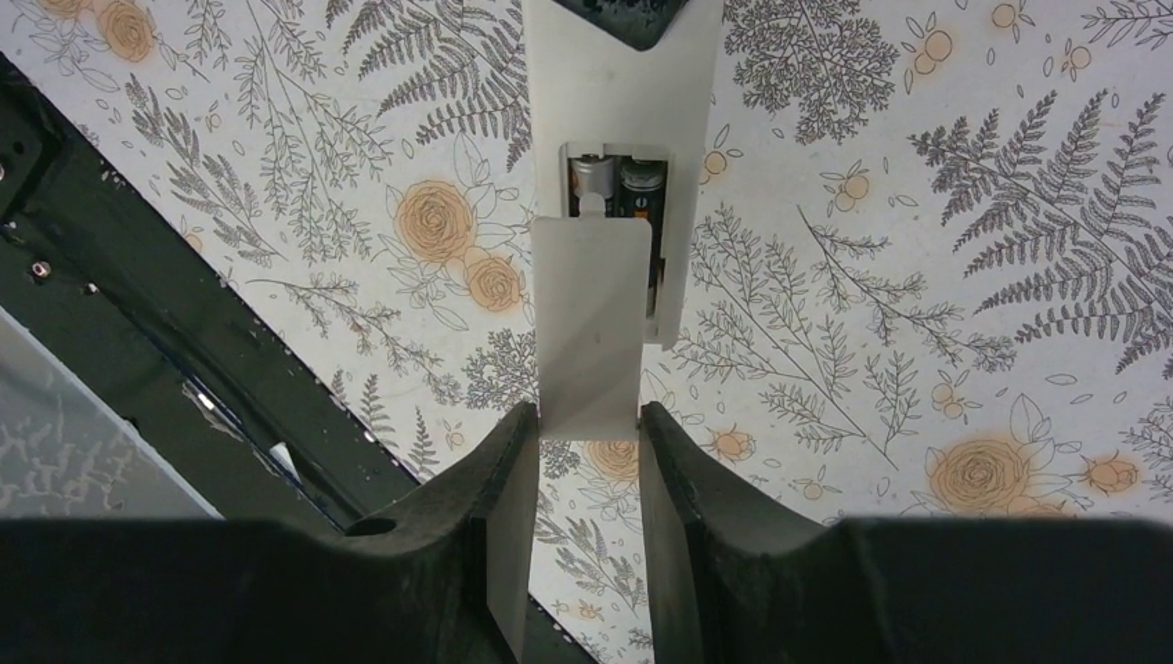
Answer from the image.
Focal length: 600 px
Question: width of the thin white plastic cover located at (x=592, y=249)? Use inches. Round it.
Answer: 1 in

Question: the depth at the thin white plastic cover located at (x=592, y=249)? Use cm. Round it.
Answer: 12 cm

